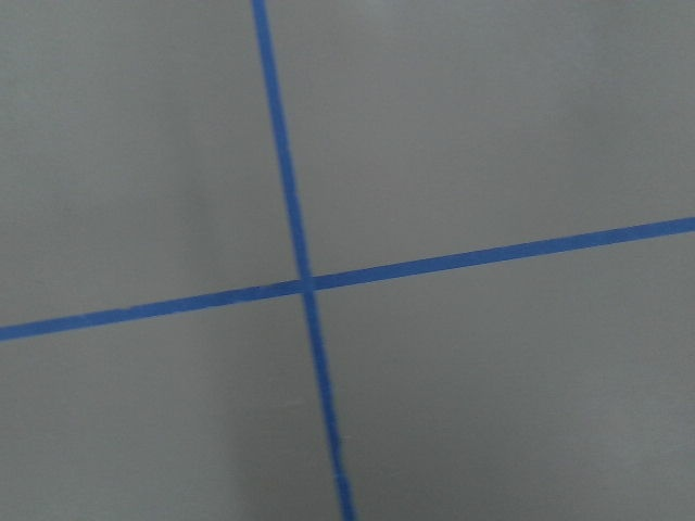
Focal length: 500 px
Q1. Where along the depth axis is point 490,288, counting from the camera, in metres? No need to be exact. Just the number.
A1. 0.37

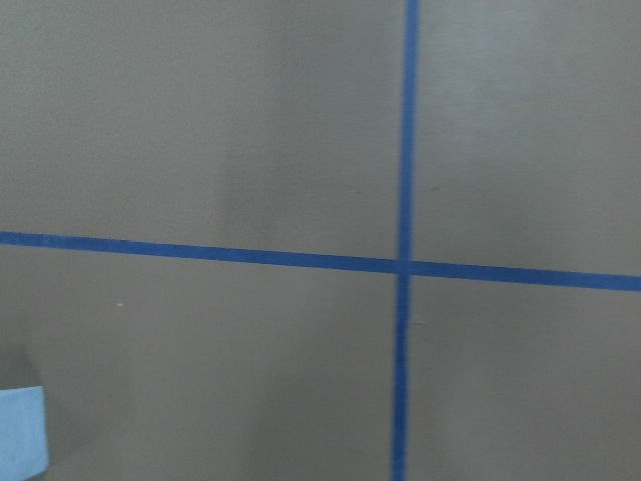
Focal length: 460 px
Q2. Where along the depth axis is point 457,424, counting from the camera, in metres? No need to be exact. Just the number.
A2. 0.32

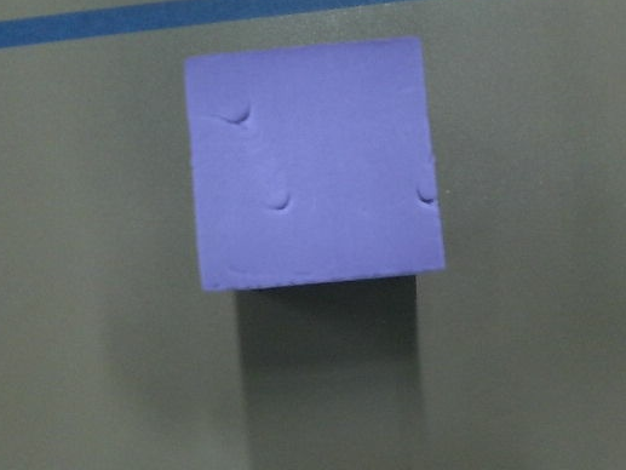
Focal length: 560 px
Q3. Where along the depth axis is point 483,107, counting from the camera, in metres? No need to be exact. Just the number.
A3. 0.20

